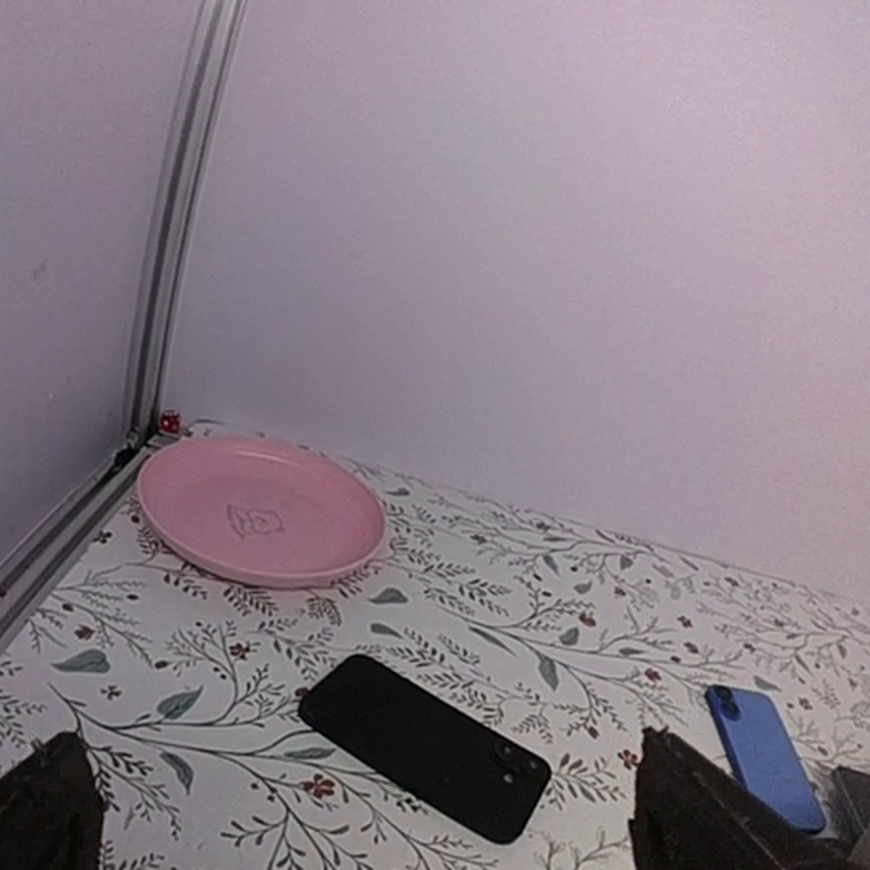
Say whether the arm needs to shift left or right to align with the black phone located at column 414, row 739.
right
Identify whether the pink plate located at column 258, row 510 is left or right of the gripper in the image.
left
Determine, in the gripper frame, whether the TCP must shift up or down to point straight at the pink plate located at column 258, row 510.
down
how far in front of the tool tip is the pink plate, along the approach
39.0 cm
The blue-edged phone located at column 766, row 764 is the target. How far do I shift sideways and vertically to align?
right by 29.3 cm and down by 28.2 cm
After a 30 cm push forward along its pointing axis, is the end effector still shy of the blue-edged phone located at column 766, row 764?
nope
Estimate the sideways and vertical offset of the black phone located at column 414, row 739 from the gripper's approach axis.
right by 2.8 cm and down by 21.4 cm
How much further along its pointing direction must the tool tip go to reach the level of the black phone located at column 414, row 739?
18.1 cm
